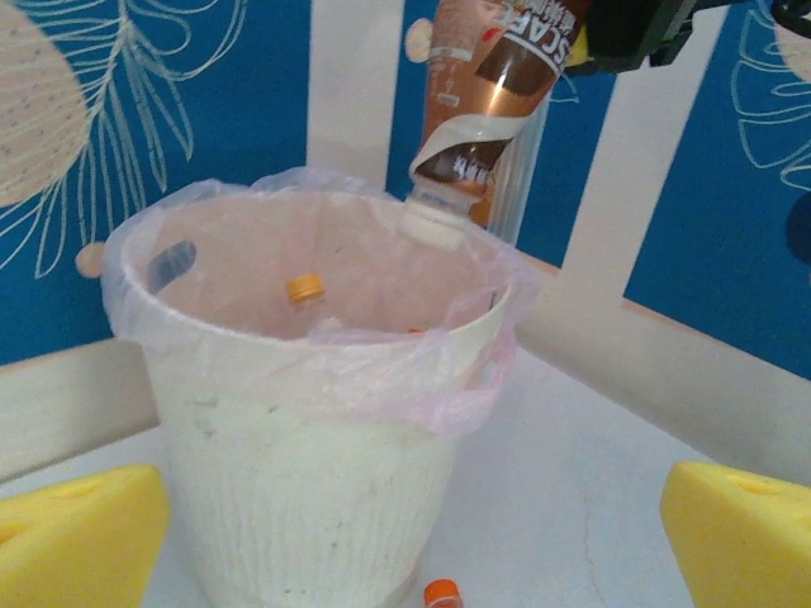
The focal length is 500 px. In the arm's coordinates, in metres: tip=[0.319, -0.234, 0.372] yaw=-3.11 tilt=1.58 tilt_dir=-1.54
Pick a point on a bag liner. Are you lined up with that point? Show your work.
Bag liner: at (418, 393)
Going straight down, the gripper lands: below the image
Error right in the image: about 0.014 m
Error up in the image: about 0.148 m
Image right, in the arm's axes = (cos(yaw), sin(yaw)) = (cos(-3.11), sin(-3.11)) = (-1.000, -0.032)
Image up, in the arm's axes = (-sin(yaw), cos(yaw)) = (0.032, -1.000)
Move = error right * image right + error up * image up = 0.014 * (-1.000, -0.032) + 0.148 * (0.032, -1.000) = (-0.009, -0.148) m
Goal = tip + move = (0.319, -0.234) + (-0.009, -0.148) = (0.310, -0.382) m
Distance to move = sqrt((-0.009)^2 + (-0.148)^2) = 0.148 m
Lined up (within 0.02 m)? 0.148 >= 0.02, so no
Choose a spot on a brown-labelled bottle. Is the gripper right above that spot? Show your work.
Brown-labelled bottle: at (488, 89)
Going straight down, the gripper lands: below the image
Error right in the image: about 0.025 m
Error up in the image: about 0.153 m
Image right, in the arm's axes = (cos(yaw), sin(yaw)) = (cos(-3.11), sin(-3.11)) = (-1.000, -0.032)
Image up, in the arm's axes = (-sin(yaw), cos(yaw)) = (0.032, -1.000)
Move = error right * image right + error up * image up = 0.025 * (-1.000, -0.032) + 0.153 * (0.032, -1.000) = (-0.020, -0.154) m
Goal = tip + move = (0.319, -0.234) + (-0.020, -0.154) = (0.299, -0.388) m
Distance to move = sqrt((-0.020)^2 + (-0.154)^2) = 0.155 m
Lined up (within 0.02 m)? 0.155 >= 0.02, so no
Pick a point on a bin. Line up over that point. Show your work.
Bin: at (292, 481)
Going straight down, the gripper lands: below the image
Error right in the image: about -0.051 m
Error up in the image: about 0.145 m
Image right, in the arm's axes = (cos(yaw), sin(yaw)) = (cos(-3.11), sin(-3.11)) = (-1.000, -0.032)
Image up, in the arm's axes = (-sin(yaw), cos(yaw)) = (0.032, -1.000)
Move = error right * image right + error up * image up = -0.051 * (-1.000, -0.032) + 0.145 * (0.032, -1.000) = (0.056, -0.143) m
Goal = tip + move = (0.319, -0.234) + (0.056, -0.143) = (0.375, -0.377) m
Distance to move = sqrt(0.056^2 + (-0.143)^2) = 0.154 m
Already lined up (within 0.02 m)? 0.154 >= 0.02, so no
